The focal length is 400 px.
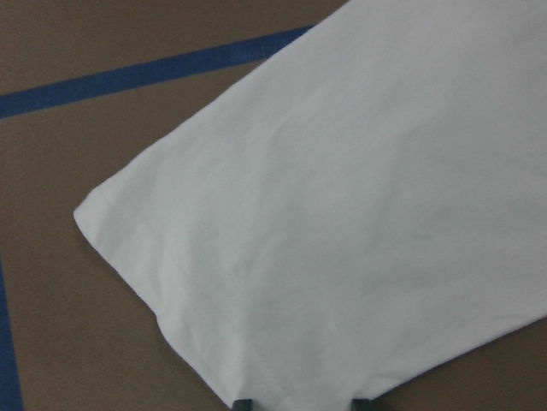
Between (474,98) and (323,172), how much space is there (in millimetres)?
68

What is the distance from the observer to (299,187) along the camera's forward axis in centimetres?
15.9

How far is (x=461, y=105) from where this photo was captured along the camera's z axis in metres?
0.160

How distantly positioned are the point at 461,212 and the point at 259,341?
93 mm

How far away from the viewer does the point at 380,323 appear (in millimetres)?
153

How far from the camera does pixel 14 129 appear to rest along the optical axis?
167 millimetres

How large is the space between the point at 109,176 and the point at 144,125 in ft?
0.083

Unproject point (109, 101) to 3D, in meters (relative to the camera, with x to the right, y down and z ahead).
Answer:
(-0.069, -0.045, 0.167)

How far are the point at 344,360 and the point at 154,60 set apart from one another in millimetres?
144

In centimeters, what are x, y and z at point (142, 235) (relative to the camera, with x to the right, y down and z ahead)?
(-5.3, 1.1, 16.0)

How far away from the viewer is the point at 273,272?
156 millimetres

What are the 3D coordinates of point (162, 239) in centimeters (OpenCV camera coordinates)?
(-4.5, 1.3, 15.9)

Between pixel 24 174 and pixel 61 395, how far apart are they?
9.1 centimetres

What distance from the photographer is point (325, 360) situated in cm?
15.2

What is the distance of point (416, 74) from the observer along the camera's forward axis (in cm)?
16.2

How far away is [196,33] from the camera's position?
6.60 inches

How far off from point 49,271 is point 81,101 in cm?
7.2

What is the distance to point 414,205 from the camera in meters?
0.156
